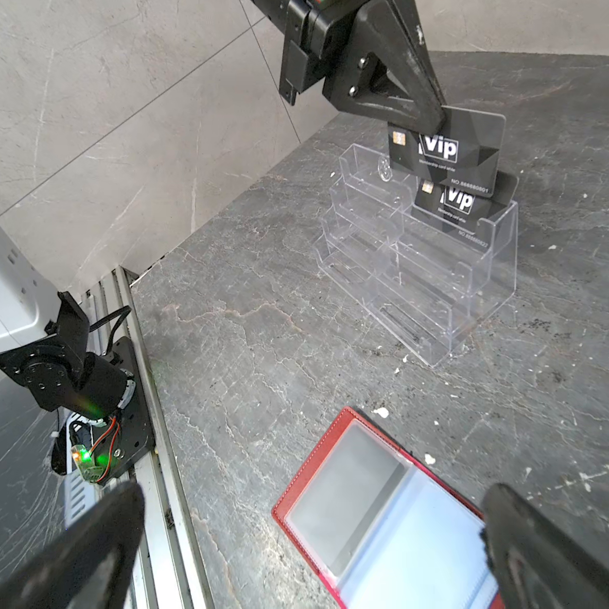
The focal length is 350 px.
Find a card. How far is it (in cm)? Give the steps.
Pixel: (454, 157)
Edges: (388, 139), (498, 156)
Size in pixels = √((498 − 388)² + (156 − 139)²) = 111 px
Actual size ≈ 8.1 cm
Distance from the camera = focal length × actual size / size in pixels = 350 × 8.1 / 111 = 25.5 cm
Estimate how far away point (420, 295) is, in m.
0.354
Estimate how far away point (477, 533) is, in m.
0.222
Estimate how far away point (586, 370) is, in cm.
25.7
